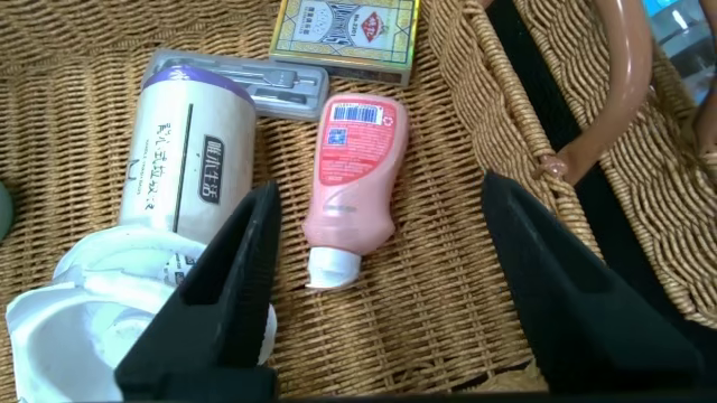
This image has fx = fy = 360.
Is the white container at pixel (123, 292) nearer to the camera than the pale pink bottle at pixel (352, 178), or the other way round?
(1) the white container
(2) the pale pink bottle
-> (1)
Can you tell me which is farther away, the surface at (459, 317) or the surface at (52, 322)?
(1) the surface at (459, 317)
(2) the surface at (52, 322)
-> (1)
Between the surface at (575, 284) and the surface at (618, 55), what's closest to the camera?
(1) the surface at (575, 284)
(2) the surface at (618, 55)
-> (1)
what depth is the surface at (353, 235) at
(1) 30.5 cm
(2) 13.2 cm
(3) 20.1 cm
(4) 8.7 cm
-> (3)
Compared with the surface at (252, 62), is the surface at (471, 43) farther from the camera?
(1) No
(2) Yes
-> (1)
